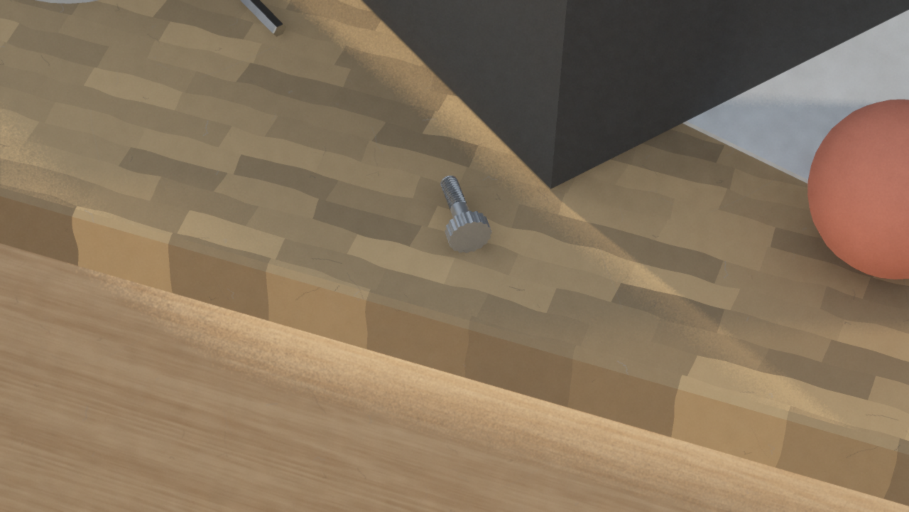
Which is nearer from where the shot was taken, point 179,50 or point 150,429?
point 179,50

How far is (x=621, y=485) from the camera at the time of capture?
146.0cm

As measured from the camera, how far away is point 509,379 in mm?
721

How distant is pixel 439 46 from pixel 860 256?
0.166 m

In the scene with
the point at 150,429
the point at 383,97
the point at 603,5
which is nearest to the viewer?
the point at 603,5

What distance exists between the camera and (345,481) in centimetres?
145.6

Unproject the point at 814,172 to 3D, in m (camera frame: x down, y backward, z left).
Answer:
(-0.026, -0.707, -0.113)

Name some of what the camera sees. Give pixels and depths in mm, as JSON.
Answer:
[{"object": "bolt", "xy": [464, 221], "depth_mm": 720}]

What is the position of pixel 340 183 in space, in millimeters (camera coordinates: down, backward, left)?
(-24, -749, 38)

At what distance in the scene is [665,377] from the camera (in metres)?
0.697

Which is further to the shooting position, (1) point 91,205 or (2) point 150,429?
(2) point 150,429

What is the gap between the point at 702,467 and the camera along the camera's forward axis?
147.2cm

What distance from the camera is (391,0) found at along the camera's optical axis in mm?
788

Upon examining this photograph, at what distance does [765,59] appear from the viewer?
776mm

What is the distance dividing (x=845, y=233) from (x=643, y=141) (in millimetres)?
93

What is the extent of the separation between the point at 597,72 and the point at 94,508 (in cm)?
79.7

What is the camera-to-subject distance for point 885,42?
2.628 ft

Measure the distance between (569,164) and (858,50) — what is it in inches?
4.91
